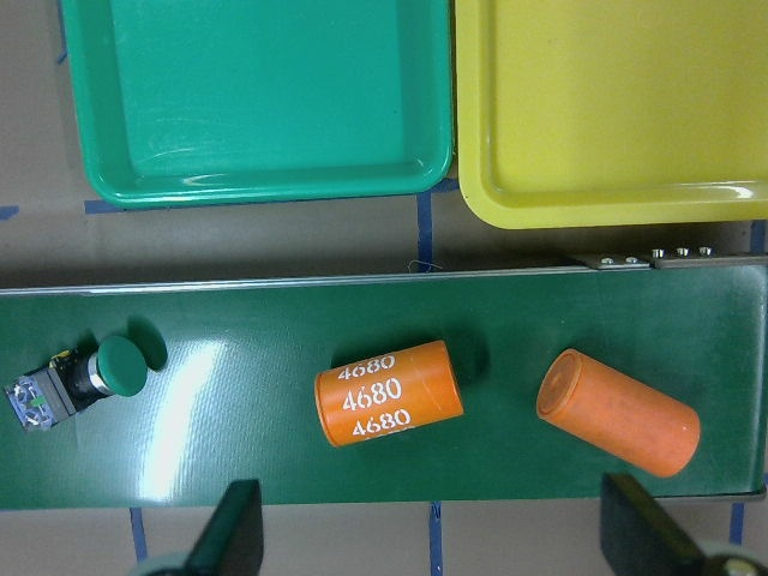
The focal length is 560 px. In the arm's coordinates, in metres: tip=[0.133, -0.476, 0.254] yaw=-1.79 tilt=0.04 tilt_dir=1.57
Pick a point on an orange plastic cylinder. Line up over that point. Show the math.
Orange plastic cylinder: at (588, 399)
Where the gripper would land: (418, 350)
Gap right in the picture ≈ 0.095 m
Gap up in the picture ≈ -0.025 m
Picture right, in the arm's axes = (cos(yaw), sin(yaw)) = (cos(-1.79), sin(-1.79)) = (-0.217, -0.976)
Picture up, in the arm's axes = (-sin(yaw), cos(yaw)) = (0.976, -0.217)
Move = gap right × picture right + gap up × picture up = 0.095 × (-0.217, -0.976) + (-0.025) × (0.976, -0.217) = (-0.045, -0.087) m
New position = tip + move = (0.133, -0.476) + (-0.045, -0.087) = (0.088, -0.563) m
Length of the move = √((-0.045)² + (-0.087)²) = 0.098 m
Lined up already (within 0.02 m)? 0.098 ≥ 0.02, so no
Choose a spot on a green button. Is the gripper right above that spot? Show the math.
Green button: at (121, 365)
Where the gripper would land: (418, 350)
Gap right in the picture ≈ -0.183 m
Gap up in the picture ≈ -0.007 m
Picture right, in the arm's axes = (cos(yaw), sin(yaw)) = (cos(-1.79), sin(-1.79)) = (-0.217, -0.976)
Picture up, in the arm's axes = (-sin(yaw), cos(yaw)) = (0.976, -0.217)
Move = gap right × picture right + gap up × picture up = -0.183 × (-0.217, -0.976) + (-0.007) × (0.976, -0.217) = (0.033, 0.180) m
New position = tip + move = (0.133, -0.476) + (0.033, 0.180) = (0.166, -0.296) m
Length of the move = √(0.033² + 0.180²) = 0.183 m
Lined up (within 0.02 m)? 0.183 ≥ 0.02, so no
